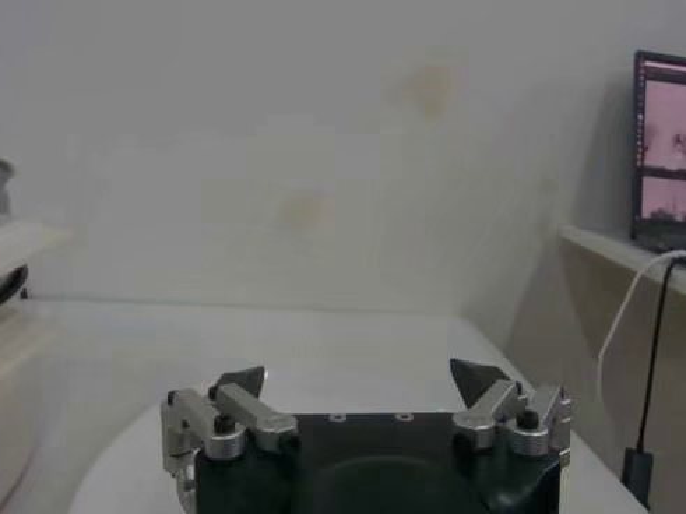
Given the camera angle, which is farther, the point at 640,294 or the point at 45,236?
the point at 640,294

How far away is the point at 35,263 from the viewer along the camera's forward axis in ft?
1.928

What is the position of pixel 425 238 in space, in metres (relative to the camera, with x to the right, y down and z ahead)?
(0.119, -0.027, 0.671)

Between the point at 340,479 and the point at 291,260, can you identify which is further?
the point at 291,260

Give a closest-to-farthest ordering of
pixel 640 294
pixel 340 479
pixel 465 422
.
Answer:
pixel 340 479
pixel 465 422
pixel 640 294

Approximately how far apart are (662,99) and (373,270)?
463 millimetres

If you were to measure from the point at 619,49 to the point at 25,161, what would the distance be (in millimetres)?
794

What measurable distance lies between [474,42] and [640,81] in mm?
241

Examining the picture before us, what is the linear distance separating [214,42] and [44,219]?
308 millimetres

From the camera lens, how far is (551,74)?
2.079ft

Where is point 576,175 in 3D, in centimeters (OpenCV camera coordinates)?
(34.6, -12.1, 68.6)

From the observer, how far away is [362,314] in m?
0.664

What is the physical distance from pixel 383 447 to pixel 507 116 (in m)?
0.597

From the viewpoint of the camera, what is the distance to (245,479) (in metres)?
0.132

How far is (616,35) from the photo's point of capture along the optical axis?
0.635 metres

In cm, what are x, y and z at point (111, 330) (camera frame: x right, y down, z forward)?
(-27.9, 8.8, 54.7)

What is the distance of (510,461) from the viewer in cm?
14.1

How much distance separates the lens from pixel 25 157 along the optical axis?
0.555 metres

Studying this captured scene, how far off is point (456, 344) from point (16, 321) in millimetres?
490

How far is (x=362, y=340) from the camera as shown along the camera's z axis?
59.5cm

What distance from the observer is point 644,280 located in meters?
0.761

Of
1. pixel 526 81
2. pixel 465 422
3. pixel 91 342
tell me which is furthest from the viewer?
pixel 526 81

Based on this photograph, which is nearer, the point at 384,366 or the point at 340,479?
the point at 340,479
